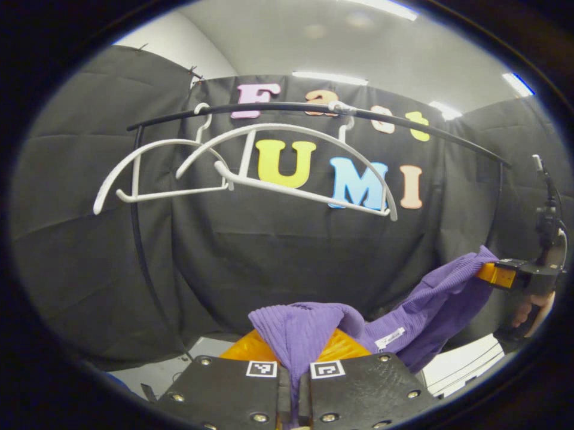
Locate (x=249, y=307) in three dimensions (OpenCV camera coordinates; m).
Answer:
(-0.226, 0.635, 1.012)

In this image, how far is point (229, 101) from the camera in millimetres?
1031

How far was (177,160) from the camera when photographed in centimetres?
96.7

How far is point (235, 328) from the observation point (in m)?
1.001

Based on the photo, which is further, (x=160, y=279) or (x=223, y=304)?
(x=223, y=304)

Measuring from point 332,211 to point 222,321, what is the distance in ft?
3.409

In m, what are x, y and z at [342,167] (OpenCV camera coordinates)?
(0.326, -0.316, 1.052)

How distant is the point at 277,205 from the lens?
1024 millimetres

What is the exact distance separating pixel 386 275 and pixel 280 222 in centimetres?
77.1

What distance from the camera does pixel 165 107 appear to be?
843mm

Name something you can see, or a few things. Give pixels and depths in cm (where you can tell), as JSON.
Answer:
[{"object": "purple ribbed-knit garment", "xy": [431, 298]}, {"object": "black metal rail", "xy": [240, 108], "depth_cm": 28.7}]

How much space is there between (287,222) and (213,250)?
1.471ft

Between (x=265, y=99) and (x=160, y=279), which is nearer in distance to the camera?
(x=160, y=279)

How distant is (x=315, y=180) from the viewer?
3.525ft

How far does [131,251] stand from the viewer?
70.9 cm

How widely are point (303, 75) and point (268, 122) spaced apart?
53.7cm

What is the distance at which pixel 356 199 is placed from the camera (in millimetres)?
1066
